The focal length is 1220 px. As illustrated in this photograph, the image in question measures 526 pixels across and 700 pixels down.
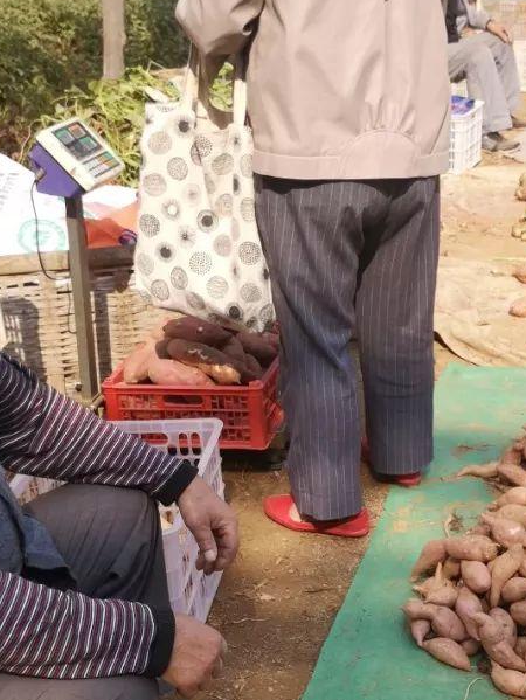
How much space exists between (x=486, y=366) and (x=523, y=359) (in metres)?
0.14

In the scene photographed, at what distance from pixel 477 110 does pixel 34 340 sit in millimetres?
3388

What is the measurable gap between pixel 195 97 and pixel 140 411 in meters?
0.97

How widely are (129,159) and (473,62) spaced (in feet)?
7.76

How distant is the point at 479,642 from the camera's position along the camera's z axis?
293cm

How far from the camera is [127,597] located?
2494 millimetres

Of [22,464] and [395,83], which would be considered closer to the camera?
[22,464]

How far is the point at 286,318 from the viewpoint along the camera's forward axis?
3371 millimetres

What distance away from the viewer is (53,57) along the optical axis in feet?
28.2

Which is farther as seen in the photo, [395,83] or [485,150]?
[485,150]

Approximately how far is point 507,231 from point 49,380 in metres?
2.62

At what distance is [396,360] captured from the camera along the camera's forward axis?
3.59 meters

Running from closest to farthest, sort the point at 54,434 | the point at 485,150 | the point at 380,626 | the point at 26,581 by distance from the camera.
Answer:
the point at 26,581 → the point at 54,434 → the point at 380,626 → the point at 485,150

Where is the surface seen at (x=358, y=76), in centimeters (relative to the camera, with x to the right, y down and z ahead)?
(25, -69, 316)

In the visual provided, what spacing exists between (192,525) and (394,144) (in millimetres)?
1223

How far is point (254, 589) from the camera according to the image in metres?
3.40

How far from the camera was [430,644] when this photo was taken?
2.96 metres

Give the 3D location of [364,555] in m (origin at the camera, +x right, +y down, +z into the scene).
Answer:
(0.29, 0.59, 3.48)

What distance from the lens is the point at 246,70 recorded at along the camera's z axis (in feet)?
11.1

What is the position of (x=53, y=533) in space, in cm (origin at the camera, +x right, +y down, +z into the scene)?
(-41, 36, 245)

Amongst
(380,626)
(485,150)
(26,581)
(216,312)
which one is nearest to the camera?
(26,581)

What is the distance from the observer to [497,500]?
11.5 feet

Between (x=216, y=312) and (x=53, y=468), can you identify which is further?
(x=216, y=312)
